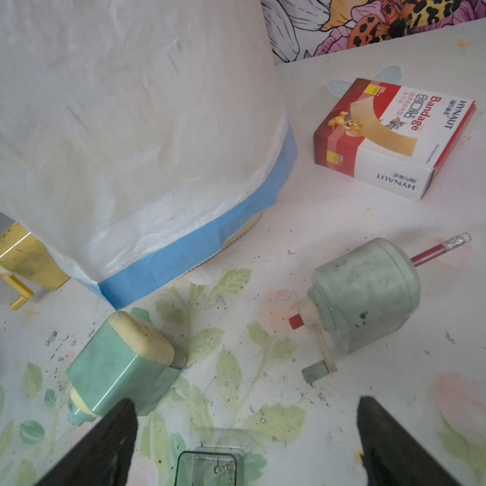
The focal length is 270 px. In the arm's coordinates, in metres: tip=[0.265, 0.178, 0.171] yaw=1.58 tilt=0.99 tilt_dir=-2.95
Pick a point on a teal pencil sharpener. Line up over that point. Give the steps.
Teal pencil sharpener: at (125, 366)
Spot straight below the gripper: (296, 413)
Error right in the picture ≈ -0.121 m
Error up in the picture ≈ 0.028 m
Picture right, in the arm's axes = (cos(yaw), sin(yaw)) = (cos(1.58), sin(1.58)) = (-0.009, 1.000)
Picture up, in the arm's axes = (-sin(yaw), cos(yaw)) = (-1.000, -0.009)
Move = error right × picture right + error up × picture up = -0.121 × (-0.009, 1.000) + 0.028 × (-1.000, -0.009) = (-0.027, -0.121) m
New position = tip + move = (0.265, 0.178) + (-0.027, -0.121) = (0.238, 0.057) m
Length of the move = √((-0.027)² + (-0.121)²) = 0.124 m
Lined up already (within 0.02 m)? 0.124 ≥ 0.02, so no
